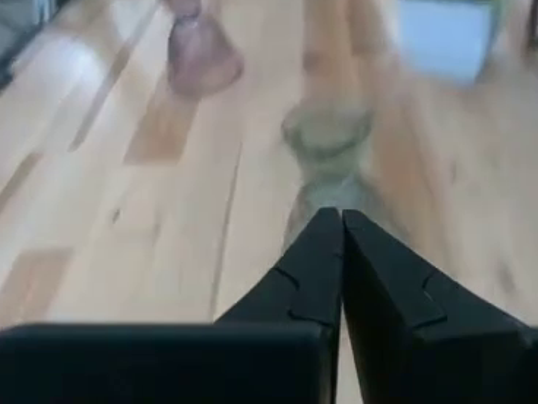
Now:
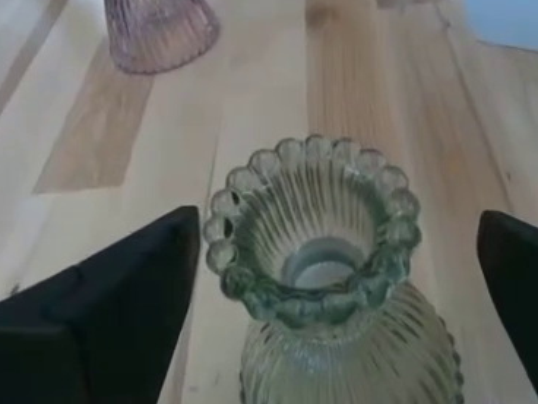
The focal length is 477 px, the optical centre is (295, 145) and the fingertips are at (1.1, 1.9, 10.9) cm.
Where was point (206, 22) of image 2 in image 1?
[234, 63]
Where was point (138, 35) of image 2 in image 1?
[189, 70]
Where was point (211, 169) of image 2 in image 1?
[238, 153]
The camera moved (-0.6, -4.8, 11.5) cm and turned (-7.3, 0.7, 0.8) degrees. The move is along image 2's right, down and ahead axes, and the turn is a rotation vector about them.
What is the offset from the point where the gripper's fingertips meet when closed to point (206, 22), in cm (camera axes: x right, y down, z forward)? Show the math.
Same point in image 1: (234, 63)
Lens distortion: small
Without the rotation = (234, 63) rotated by (7.3, -0.7, -0.8) degrees = (224, -1)
Disparity in y = -1 - 22 = -23 px
Pixels from centre = -1 - 145 = -146 px
Depth = (focal length * move down - pixels from centre * move ahead) / disparity = (477 * (-4.8) - (-146) * 11.5) / (-23) = (-2289.6 - (-1679)) / (-23) = -610.6 / (-23) = 26.5 cm
Right of the camera = (x - centre x) * depth / focal length = (206 - 295) * 26.5 / 477 = -4.9 cm
Down from the camera = (y - centre y) * depth / focal length = (22 - 145) * 26.5 / 477 = -6.8 cm
From the fingertips = (right, down, depth) - fingertips = (-4.9, -6.8, 26.5) - (1.1, 1.9, 10.9) = (-6.0, -8.7, 15.6) cm
Between the fingers? no
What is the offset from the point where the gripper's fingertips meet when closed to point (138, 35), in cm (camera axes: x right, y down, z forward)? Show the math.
Same point in image 1: (189, 70)
Lens distortion: small
Without the rotation = (189, 70) rotated by (7.3, -0.7, -0.8) degrees = (178, 7)
Disparity in x = 178 - 138 = 40 px
Pixels from centre = 178 - 295 = -117 px
Depth = (focal length * move right - pixels from centre * move ahead) / disparity = (477 * (-0.6) - (-117) * 11.5) / 40 = (-286.2 - (-1345.5)) / 40 = 1059.3 / 40 = 26.5 cm
Right of the camera = (x - centre x) * depth / focal length = (138 - 295) * 26.5 / 477 = -8.7 cm
Down from the camera = (y - centre y) * depth / focal length = (35 - 145) * 26.5 / 477 = -6.1 cm
From the fingertips = (right, down, depth) - fingertips = (-8.7, -6.1, 26.5) - (1.1, 1.9, 10.9) = (-9.8, -8.0, 15.6) cm
Between the fingers? no
